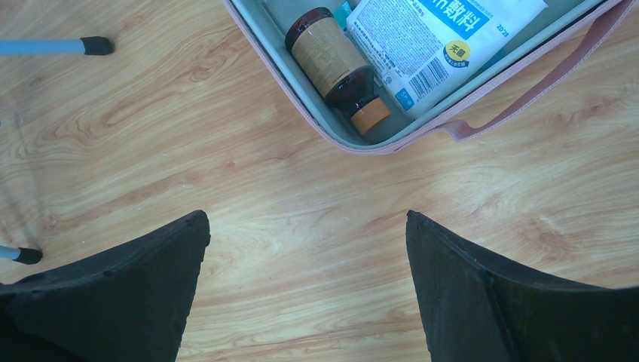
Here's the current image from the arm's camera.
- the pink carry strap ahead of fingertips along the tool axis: 9.6 cm.
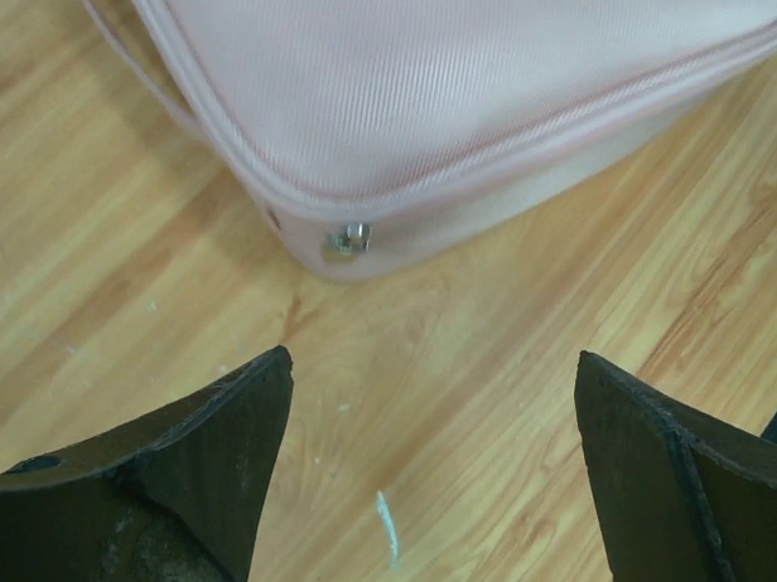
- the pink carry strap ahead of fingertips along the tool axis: 14.4 cm.
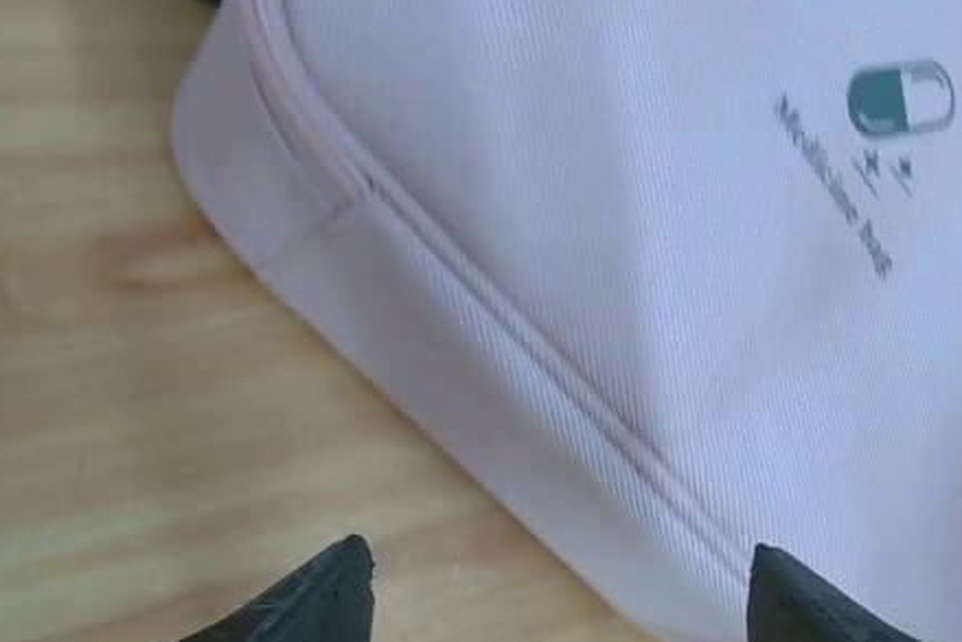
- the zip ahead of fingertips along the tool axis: 8.9 cm.
